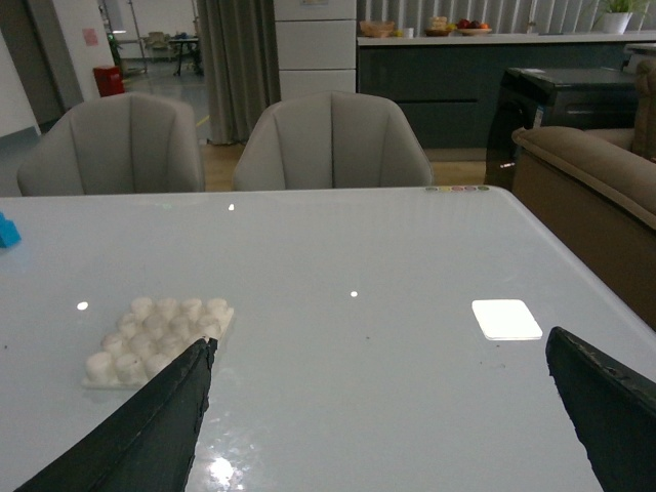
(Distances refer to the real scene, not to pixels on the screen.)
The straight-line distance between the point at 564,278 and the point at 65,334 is 67.8 cm.
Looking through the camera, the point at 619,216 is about 101.4 cm away.
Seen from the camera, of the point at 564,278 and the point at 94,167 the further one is the point at 94,167.
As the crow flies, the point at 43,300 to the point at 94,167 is 53.5 cm.
